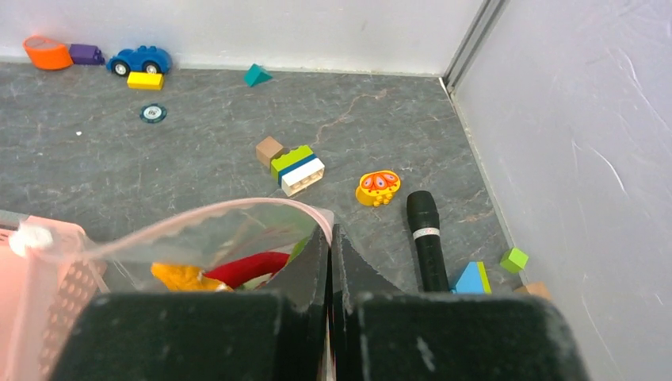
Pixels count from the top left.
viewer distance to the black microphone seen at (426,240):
0.47 m
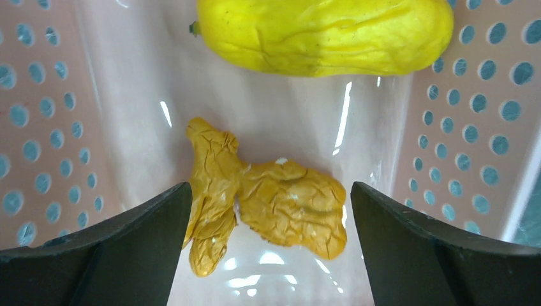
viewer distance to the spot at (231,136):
0.16 m
